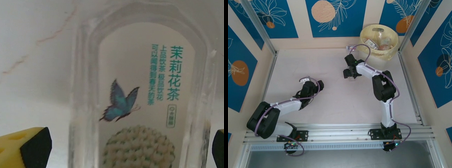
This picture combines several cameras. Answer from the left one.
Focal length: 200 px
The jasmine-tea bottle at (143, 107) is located 3.4 centimetres from the end effector's fingertips.
